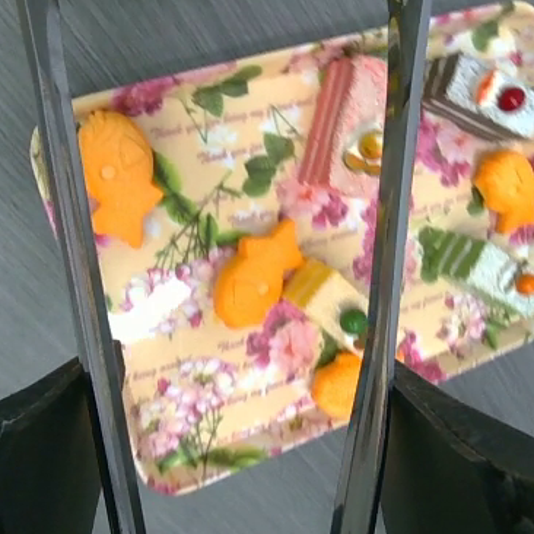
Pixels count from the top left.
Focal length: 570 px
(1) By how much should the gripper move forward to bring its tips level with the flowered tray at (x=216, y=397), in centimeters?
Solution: 7.9 centimeters.
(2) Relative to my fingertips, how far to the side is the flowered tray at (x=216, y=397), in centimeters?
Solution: Left: 1.7 centimeters.
